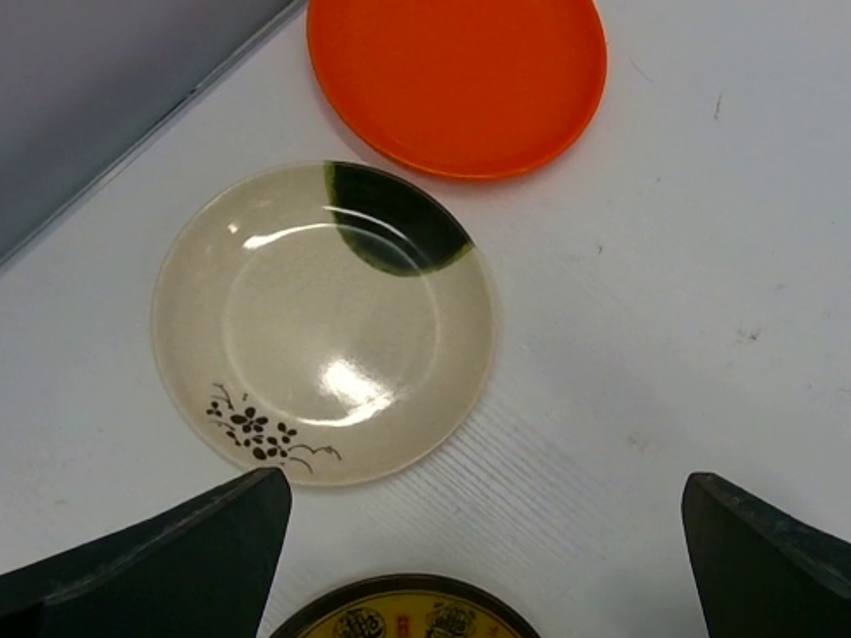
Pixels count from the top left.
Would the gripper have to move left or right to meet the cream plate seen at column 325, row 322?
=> left
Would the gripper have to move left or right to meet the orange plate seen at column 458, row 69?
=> left
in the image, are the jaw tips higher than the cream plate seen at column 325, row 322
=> no
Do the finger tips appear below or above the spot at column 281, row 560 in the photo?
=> above
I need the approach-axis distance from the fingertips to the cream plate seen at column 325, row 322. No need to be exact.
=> around 15 cm
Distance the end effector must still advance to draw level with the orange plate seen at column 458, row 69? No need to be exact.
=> around 27 cm
